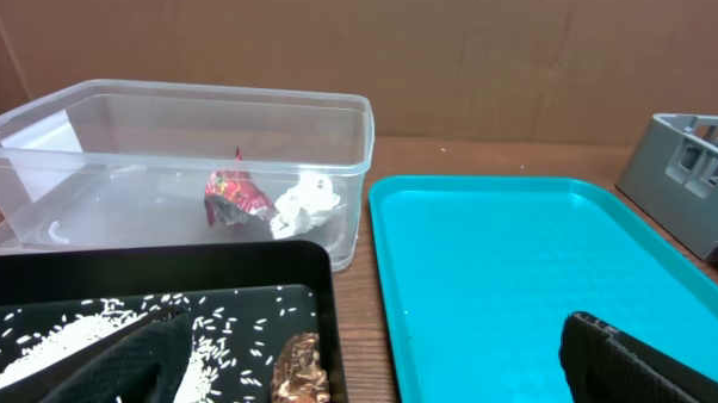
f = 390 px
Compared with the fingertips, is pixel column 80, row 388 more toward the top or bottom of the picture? Pixel column 80, row 388 is nearer the bottom of the picture than the fingertips.
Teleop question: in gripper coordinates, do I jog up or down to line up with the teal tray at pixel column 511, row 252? The gripper should go down.
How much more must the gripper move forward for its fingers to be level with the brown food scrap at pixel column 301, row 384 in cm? Around 8.3 centimetres forward.
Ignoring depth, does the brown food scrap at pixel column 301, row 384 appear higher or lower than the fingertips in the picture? In the picture, the brown food scrap at pixel column 301, row 384 appears lower than the fingertips.
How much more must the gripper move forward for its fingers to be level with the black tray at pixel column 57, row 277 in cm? Around 15.2 centimetres forward.
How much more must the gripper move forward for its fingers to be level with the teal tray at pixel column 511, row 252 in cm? Around 24.8 centimetres forward.
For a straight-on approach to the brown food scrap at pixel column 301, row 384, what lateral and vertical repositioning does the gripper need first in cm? Shift it 4.5 centimetres left and 13.1 centimetres down.
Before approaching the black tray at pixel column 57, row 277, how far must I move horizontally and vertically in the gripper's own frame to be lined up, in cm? It's 23.4 centimetres left and 10.9 centimetres down.
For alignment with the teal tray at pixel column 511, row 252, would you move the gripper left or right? Right.
